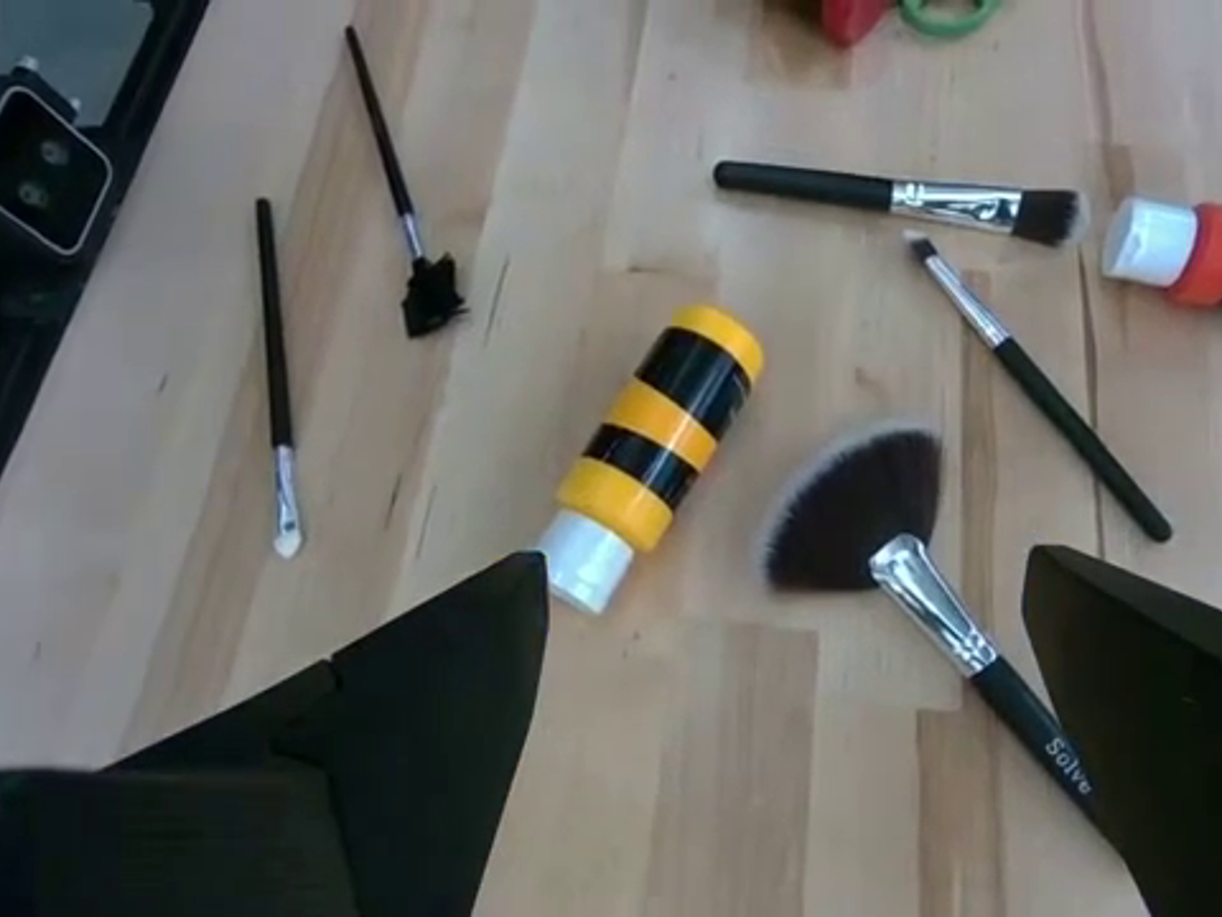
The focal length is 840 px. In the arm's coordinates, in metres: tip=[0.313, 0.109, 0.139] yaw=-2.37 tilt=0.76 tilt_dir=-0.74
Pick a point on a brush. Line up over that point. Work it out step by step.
Brush: pixel (1042, 217)
Going straight down, the gripper lands at: (797, 710)
Error right in the image ≈ 0.092 m
Error up in the image ≈ 0.168 m
Image right, in the arm's axes = (cos(yaw), sin(yaw)) = (cos(-2.37), sin(-2.37)) = (-0.717, -0.697)
Image up, in the arm's axes = (-sin(yaw), cos(yaw)) = (0.697, -0.717)
Move = error right × image right + error up × image up = 0.092 × (-0.717, -0.697) + 0.168 × (0.697, -0.717) = (0.051, -0.185) m
Target = tip + move = (0.313, 0.109) + (0.051, -0.185) = (0.364, -0.076) m
Distance to move = √(0.051² + (-0.185)²) = 0.192 m
Lined up before moving (within 0.02 m)? 0.192 ≥ 0.02, so no
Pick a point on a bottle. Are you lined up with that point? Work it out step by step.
Bottle: pixel (673, 411)
Going straight down, the gripper lands at: (797, 710)
Error right in the image ≈ -0.034 m
Error up in the image ≈ 0.082 m
Image right, in the arm's axes = (cos(yaw), sin(yaw)) = (cos(-2.37), sin(-2.37)) = (-0.717, -0.697)
Image up, in the arm's axes = (-sin(yaw), cos(yaw)) = (0.697, -0.717)
Move = error right × image right + error up × image up = -0.034 × (-0.717, -0.697) + 0.082 × (0.697, -0.717) = (0.082, -0.035) m
Target = tip + move = (0.313, 0.109) + (0.082, -0.035) = (0.395, 0.074) m
Distance to move = √(0.082² + (-0.035)²) = 0.089 m
Lined up (within 0.02 m)? 0.089 ≥ 0.02, so no
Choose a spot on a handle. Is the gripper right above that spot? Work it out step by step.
Handle: pixel (1024, 370)
Going straight down, the gripper lands at: (797, 710)
Error right in the image ≈ 0.081 m
Error up in the image ≈ 0.110 m
Image right, in the arm's axes = (cos(yaw), sin(yaw)) = (cos(-2.37), sin(-2.37)) = (-0.717, -0.697)
Image up, in the arm's axes = (-sin(yaw), cos(yaw)) = (0.697, -0.717)
Move = error right × image right + error up × image up = 0.081 × (-0.717, -0.697) + 0.110 × (0.697, -0.717) = (0.019, -0.135) m
Target = tip + move = (0.313, 0.109) + (0.019, -0.135) = (0.332, -0.026) m
Distance to move = √(0.019² + (-0.135)²) = 0.136 m
Lined up (within 0.02 m)? 0.136 ≥ 0.02, so no
